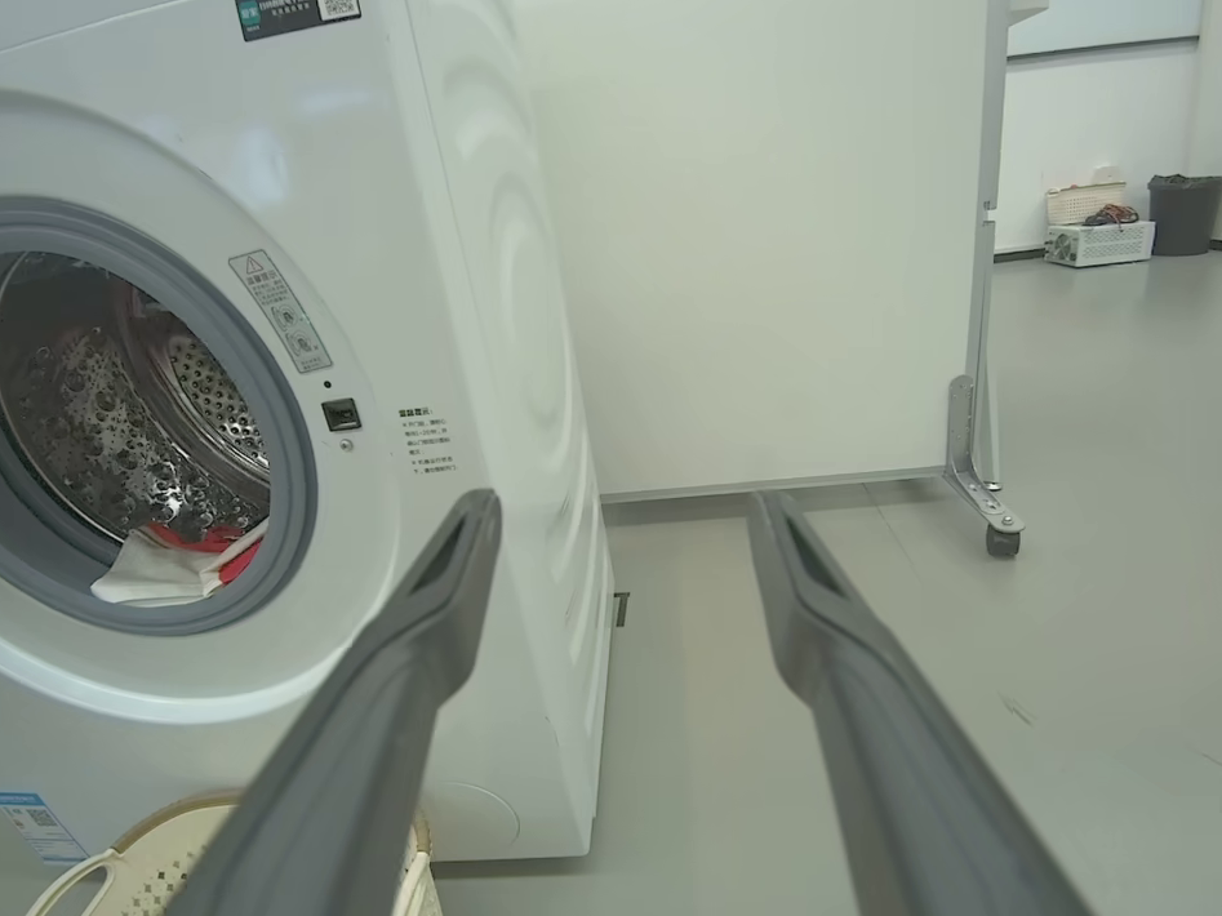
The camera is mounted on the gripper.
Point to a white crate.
(1092,238)

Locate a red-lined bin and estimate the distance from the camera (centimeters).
I can't spot any red-lined bin.

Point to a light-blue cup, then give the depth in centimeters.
I don't see the light-blue cup anywhere in the frame.

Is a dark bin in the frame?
yes

